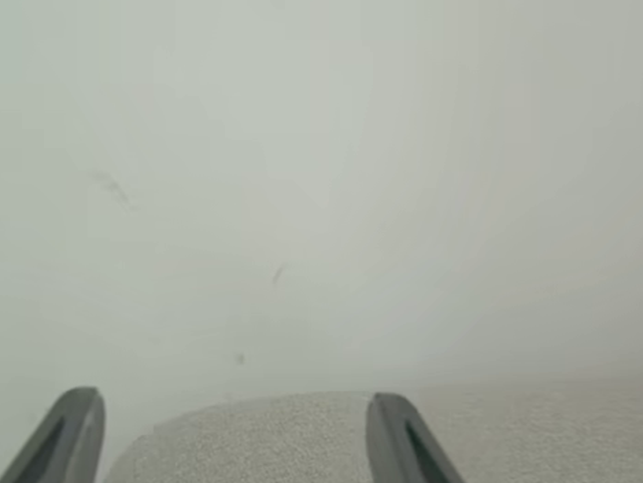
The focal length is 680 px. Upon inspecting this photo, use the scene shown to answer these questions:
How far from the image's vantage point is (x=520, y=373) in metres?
0.789

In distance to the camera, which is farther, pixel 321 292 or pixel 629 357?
pixel 629 357

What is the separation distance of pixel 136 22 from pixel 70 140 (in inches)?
4.24

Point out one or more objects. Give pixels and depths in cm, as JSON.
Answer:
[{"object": "white wall", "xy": [187, 96], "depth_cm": 58.7}]

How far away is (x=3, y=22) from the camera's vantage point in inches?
20.77

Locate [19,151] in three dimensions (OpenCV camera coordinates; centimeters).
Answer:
(-25.3, -7.6, 55.5)

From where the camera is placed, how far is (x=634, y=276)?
0.797 m

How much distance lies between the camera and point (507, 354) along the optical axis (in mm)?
780

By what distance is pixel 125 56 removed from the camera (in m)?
0.563

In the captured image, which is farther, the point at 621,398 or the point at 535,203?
the point at 535,203

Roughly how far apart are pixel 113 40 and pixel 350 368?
0.393 m

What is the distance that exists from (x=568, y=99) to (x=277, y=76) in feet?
0.942

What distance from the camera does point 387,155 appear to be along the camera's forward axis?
0.662 meters

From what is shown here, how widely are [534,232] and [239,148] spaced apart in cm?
32.5

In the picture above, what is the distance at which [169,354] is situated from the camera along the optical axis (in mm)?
649

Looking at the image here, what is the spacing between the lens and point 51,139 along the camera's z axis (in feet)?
1.837

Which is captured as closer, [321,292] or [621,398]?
[621,398]

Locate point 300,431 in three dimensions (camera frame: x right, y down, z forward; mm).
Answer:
(-13, 112, 389)
